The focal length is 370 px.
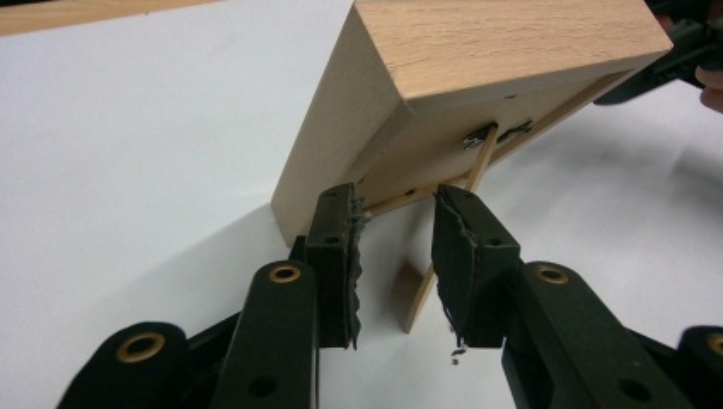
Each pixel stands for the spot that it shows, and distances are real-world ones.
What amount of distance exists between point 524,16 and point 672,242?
0.207 meters

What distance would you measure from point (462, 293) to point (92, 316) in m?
0.142

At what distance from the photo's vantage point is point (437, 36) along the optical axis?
87 mm

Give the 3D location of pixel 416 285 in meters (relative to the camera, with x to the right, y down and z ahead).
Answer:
(0.026, 0.038, 0.175)

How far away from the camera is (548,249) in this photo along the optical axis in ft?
0.675

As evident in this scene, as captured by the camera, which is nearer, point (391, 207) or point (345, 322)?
point (345, 322)

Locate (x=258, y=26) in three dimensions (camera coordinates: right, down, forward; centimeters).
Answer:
(-9.1, -15.8, 32.5)

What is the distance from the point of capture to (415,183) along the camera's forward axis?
0.187 metres

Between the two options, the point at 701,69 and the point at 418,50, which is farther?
the point at 701,69

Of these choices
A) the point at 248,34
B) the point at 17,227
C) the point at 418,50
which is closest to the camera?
the point at 418,50

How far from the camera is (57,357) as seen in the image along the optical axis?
130mm

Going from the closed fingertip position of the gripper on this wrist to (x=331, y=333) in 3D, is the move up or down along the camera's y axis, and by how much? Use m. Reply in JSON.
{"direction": "down", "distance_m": 0.023}

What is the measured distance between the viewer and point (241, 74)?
0.885ft

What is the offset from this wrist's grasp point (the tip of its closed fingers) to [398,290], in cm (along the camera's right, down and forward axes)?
(0.7, 3.8, 6.0)

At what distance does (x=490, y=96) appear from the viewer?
0.094 meters

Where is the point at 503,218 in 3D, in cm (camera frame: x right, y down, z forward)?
(8.3, 0.8, 21.6)

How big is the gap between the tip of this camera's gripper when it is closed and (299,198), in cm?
4.7

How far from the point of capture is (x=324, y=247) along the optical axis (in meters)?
0.071

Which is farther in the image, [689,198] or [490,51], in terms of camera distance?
[689,198]

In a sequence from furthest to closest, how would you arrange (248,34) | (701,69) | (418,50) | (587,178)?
(248,34) > (587,178) > (701,69) > (418,50)

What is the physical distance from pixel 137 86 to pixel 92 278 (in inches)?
5.69

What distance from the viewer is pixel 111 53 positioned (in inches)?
10.19

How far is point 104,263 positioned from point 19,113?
0.403 feet

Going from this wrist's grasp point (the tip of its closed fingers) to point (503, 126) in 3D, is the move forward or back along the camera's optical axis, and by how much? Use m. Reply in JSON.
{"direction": "forward", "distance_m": 0.040}

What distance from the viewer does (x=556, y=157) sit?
26.8cm

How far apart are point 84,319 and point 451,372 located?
0.145 metres

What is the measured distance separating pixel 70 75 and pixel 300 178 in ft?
0.681
